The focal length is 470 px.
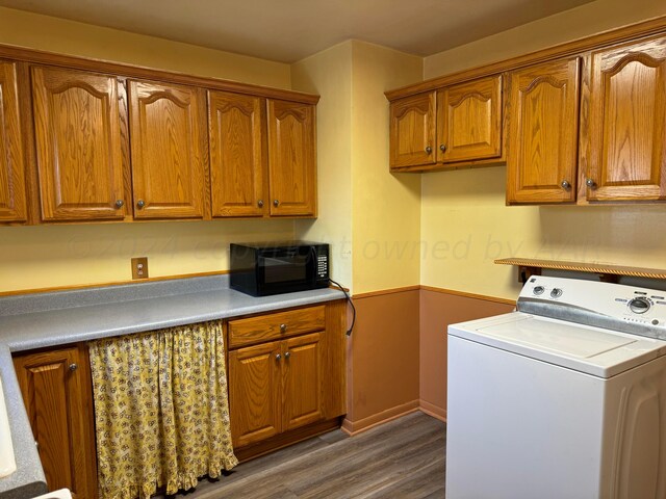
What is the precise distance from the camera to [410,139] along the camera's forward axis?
2.72 m

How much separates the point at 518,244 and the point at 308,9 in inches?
64.5

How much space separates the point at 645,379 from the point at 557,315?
51cm

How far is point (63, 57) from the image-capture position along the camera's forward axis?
2.09 m

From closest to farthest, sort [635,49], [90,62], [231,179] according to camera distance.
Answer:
[635,49] < [90,62] < [231,179]

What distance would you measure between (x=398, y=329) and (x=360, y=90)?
1.49m

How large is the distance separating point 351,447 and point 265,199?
5.03ft

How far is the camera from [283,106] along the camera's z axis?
2.77m

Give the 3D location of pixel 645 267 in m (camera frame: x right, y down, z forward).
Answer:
(1.38, 0.08, 2.06)

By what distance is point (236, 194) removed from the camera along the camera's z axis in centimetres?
265

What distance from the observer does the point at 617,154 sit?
1.87m

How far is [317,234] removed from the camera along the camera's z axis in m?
3.02

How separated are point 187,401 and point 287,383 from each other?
22.7 inches

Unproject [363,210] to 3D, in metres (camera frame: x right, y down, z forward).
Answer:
(0.18, -0.23, 2.78)

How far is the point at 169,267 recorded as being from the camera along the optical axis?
8.99 ft

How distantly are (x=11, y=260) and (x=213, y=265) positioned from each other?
3.41ft

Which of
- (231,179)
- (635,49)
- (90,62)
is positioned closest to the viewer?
(635,49)

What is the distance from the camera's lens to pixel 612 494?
5.13 feet

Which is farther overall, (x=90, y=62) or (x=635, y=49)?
(x=90, y=62)

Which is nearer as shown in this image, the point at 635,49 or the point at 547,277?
the point at 635,49

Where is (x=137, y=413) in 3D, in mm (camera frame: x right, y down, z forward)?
(-889, 747, 2125)

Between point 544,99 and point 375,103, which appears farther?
point 375,103

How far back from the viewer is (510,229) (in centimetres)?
260
